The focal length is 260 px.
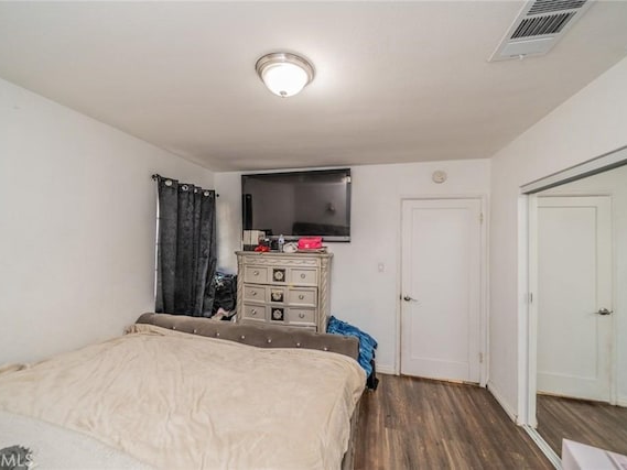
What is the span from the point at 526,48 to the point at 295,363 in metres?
2.12

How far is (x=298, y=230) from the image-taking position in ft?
10.4

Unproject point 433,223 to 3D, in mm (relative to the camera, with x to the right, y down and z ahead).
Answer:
(1405, -129, 3076)

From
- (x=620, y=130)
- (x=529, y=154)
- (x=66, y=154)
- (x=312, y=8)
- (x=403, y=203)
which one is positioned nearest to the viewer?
(x=312, y=8)

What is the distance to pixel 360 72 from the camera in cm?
137

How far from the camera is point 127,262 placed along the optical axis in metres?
2.28

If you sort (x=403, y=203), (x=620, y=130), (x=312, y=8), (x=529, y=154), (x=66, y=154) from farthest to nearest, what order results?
(x=403, y=203) > (x=529, y=154) > (x=66, y=154) > (x=620, y=130) > (x=312, y=8)

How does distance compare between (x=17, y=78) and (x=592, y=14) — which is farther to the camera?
(x=17, y=78)

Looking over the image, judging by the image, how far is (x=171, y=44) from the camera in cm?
117

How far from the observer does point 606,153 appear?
140cm

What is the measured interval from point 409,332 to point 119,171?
3.42 meters

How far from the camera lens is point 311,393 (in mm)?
1403

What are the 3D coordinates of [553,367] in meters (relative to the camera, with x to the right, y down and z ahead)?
(2.24, 1.24, 2.47)

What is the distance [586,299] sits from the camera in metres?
2.36

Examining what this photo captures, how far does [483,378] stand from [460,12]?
330 centimetres

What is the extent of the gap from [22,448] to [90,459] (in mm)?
231

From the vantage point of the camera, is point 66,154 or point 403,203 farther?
point 403,203

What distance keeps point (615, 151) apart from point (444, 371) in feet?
8.45

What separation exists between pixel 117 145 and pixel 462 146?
10.4ft

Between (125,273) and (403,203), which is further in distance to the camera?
(403,203)

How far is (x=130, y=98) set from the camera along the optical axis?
5.43ft

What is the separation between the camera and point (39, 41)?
116 cm

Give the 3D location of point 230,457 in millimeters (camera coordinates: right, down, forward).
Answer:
(-324, 866, 995)
